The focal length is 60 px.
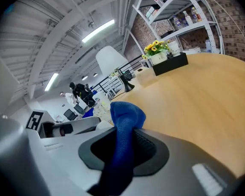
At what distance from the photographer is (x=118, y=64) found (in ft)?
1.24

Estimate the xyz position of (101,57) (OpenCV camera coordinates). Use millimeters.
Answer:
(-141, -266, 376)

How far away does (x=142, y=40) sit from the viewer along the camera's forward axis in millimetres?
2078

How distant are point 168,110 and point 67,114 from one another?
4145 mm

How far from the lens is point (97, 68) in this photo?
4.40 metres

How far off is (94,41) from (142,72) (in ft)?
11.24

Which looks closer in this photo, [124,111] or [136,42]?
[124,111]

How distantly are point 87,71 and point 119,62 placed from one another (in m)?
5.02

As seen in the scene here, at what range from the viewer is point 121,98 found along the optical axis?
48.5cm

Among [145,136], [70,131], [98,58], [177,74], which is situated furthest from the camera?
[98,58]

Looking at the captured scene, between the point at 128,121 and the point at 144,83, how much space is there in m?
0.41

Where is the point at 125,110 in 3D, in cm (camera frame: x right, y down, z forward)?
(0.5, 2.1, 10.4)

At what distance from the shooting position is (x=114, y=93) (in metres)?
2.76

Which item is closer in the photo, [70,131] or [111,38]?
[70,131]

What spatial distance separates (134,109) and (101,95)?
13.20 inches

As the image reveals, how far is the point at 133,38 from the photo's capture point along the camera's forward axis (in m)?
2.37

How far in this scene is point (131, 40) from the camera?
278.3 cm

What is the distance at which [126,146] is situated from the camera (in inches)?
3.16

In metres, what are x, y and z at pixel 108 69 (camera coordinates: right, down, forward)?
(-0.089, -0.188, 0.390)

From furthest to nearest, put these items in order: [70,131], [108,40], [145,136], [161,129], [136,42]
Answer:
[108,40] → [136,42] → [161,129] → [70,131] → [145,136]

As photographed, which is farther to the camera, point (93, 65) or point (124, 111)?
point (93, 65)

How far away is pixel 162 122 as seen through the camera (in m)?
0.16

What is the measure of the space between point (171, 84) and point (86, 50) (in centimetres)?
373.0
